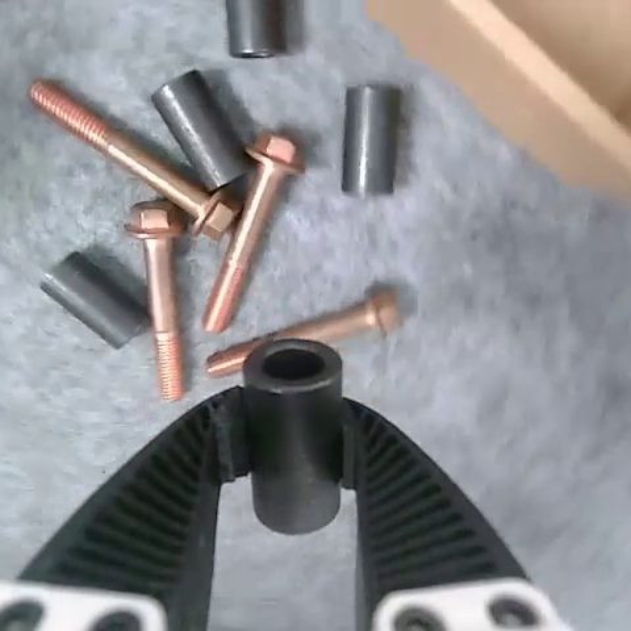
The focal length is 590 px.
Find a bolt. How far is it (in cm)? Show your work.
Pixel: (212, 210)
Endpoints: (43, 80), (228, 228)
Size in pixels = √((228 - 43)² + (228 - 80)²) = 237 px
Physical size ≈ 7.4 cm
Distance = focal length · physical size / size in pixels = 590 · 7.4 / 237 = 18.4 cm
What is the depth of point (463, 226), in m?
0.219
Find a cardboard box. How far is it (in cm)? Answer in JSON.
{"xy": [614, 91], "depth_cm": 20.5}
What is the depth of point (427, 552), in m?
0.086
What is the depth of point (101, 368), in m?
0.228
